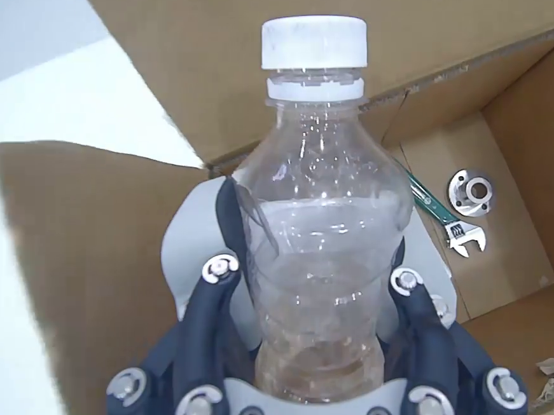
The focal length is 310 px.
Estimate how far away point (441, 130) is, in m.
0.370
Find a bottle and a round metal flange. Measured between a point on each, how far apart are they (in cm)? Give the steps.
Bottle: at (325, 201), depth ≈ 8.9 cm
Round metal flange: at (470, 189), depth ≈ 35.4 cm
Gap across the image ≈ 17.7 cm
Depth gap = 35.4 - 8.9 = 26.5 cm
Distance = √(gap across the image² + depth gap²) = √(17.7² + 26.5²) = 31.9 cm
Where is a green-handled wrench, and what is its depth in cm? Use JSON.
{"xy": [458, 231], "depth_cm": 35.2}
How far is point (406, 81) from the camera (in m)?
0.216
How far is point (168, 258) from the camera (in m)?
0.095
